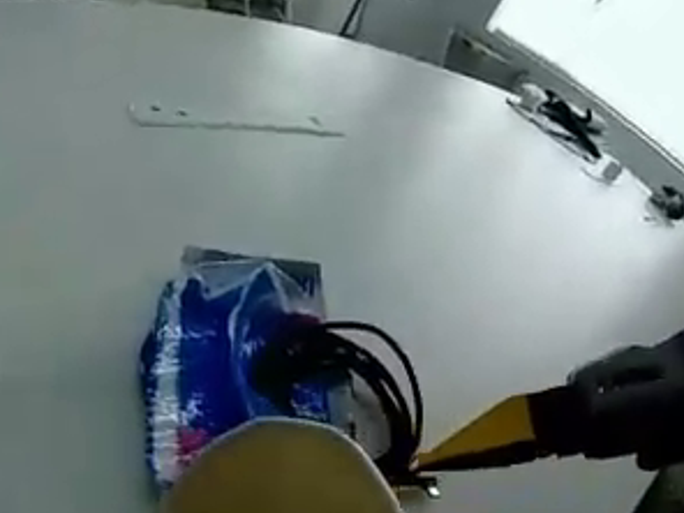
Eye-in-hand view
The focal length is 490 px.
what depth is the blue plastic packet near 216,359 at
approximately 26.1 cm
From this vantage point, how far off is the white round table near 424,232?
approximately 53.4 cm
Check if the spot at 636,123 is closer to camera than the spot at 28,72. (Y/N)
N
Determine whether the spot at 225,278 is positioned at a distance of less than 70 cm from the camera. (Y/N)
Y
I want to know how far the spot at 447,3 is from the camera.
approximately 300.2 cm
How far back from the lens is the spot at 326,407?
approximately 28.8 cm
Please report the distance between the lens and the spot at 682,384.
approximately 14.8 cm
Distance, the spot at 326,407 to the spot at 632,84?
approximately 263.5 cm
